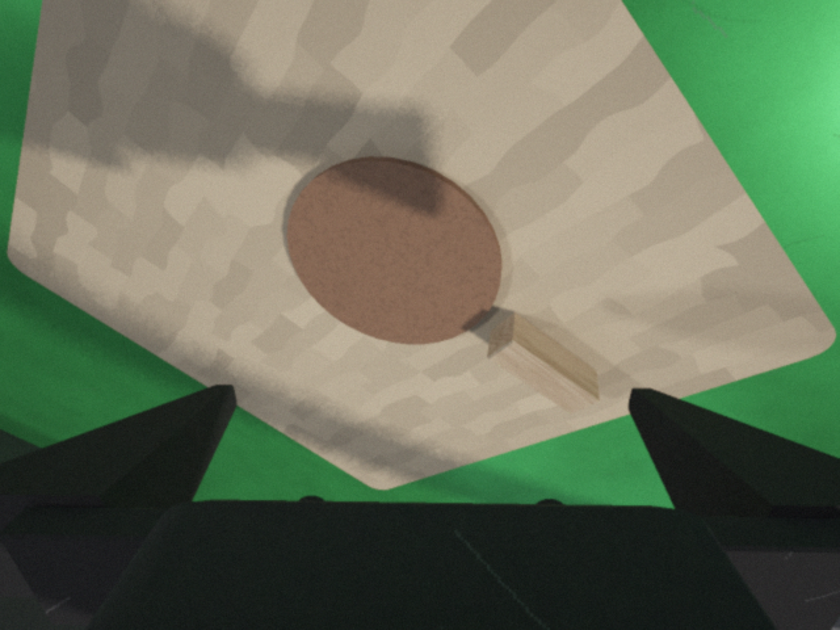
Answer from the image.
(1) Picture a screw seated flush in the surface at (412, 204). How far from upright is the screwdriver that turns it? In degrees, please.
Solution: About 0 degrees.
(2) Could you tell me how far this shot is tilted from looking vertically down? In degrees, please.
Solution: About 44 degrees.
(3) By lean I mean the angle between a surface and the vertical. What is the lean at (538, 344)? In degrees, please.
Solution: About 0 degrees.
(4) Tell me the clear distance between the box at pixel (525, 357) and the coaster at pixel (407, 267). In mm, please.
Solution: About 9 mm.
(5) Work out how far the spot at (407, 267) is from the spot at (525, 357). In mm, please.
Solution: About 65 mm.
